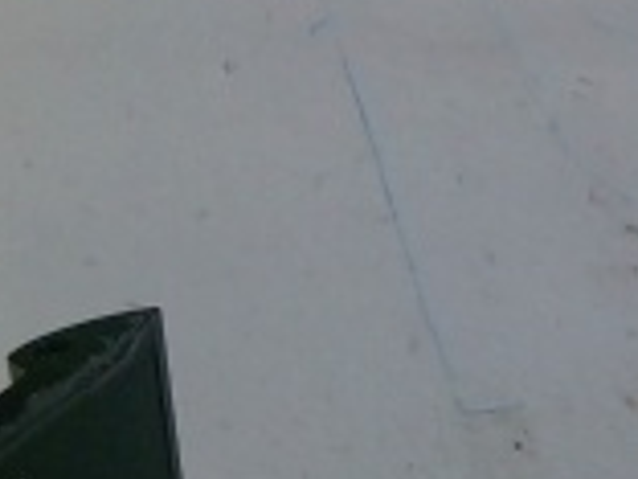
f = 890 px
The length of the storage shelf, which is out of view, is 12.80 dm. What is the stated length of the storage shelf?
12.80 dm
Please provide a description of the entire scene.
The photograph shows a pale, greyish surface marked with thin blue lines and scattered with small dark specks. A dark object with a pointed corner, which appears to be part of the gripper, extends into the frame at the lower left. The image is somewhat blurry, and most of the surface is empty.
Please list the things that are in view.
Pale surface, blue lines, small specks, dark pointed object
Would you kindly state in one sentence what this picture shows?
The picture shows a mostly bare, pale surface with faint blue line markings and small specks, with a dark, pointed object at the lower left edge.
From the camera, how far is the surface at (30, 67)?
Roughly 25.7cm.
